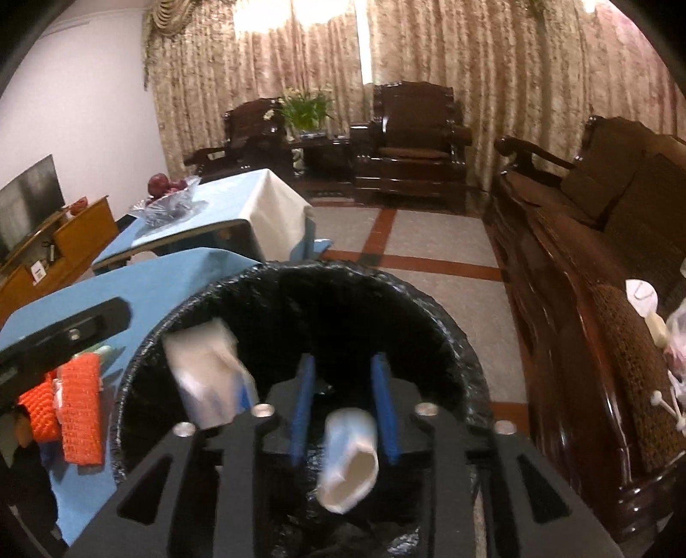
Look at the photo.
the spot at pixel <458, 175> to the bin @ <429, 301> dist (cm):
163.5
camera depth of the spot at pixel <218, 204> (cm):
67.4
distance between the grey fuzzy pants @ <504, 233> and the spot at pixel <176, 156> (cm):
Not in the image.
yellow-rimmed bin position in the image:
Yellow-rimmed bin not visible.
